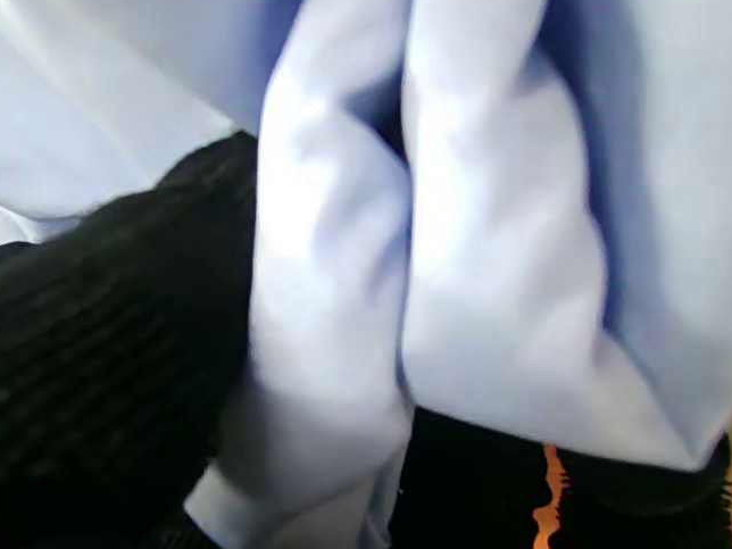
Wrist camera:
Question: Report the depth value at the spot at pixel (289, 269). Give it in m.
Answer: 0.065 m

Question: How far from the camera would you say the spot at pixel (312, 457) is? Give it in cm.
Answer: 6.9 cm

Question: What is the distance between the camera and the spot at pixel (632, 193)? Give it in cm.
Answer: 7.2 cm

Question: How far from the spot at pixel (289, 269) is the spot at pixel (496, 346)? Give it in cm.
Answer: 2.3 cm

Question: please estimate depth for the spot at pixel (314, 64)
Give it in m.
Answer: 0.064 m

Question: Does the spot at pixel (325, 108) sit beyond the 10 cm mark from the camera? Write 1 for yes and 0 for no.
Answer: 0

